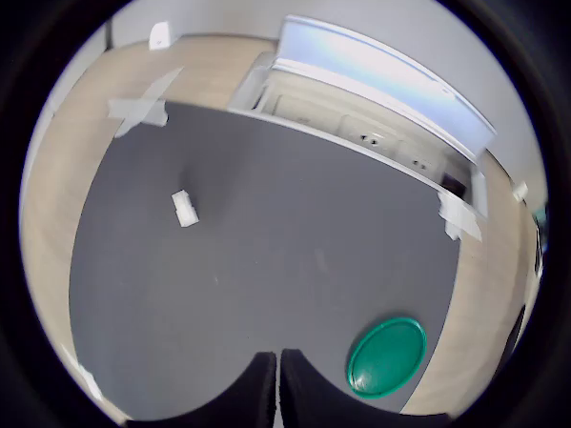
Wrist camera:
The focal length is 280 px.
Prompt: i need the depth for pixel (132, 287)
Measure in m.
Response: about 0.180 metres

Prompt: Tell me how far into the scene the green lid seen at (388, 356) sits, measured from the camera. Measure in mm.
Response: about 189 millimetres

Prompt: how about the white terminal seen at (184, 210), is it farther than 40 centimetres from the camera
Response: no

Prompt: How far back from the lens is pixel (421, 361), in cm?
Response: about 19.2 centimetres

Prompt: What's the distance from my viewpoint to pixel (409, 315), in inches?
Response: about 8.1 inches

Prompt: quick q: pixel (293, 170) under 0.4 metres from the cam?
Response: yes

